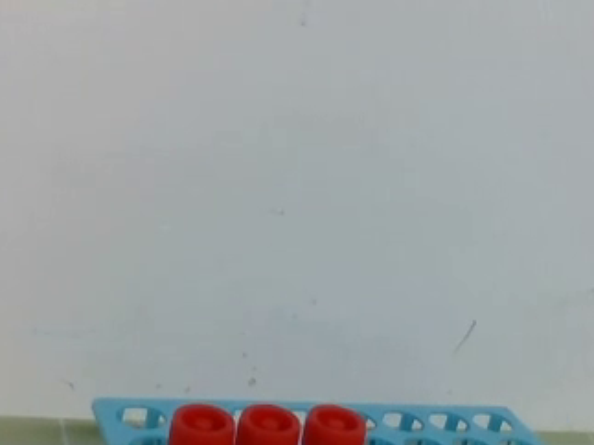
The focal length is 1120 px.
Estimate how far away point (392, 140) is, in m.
0.720
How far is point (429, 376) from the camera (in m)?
0.814
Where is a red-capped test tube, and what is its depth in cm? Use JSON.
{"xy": [267, 429], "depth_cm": 53.6}
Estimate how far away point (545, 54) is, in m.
0.730
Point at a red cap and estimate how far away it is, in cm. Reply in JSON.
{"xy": [203, 429], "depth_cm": 52.2}
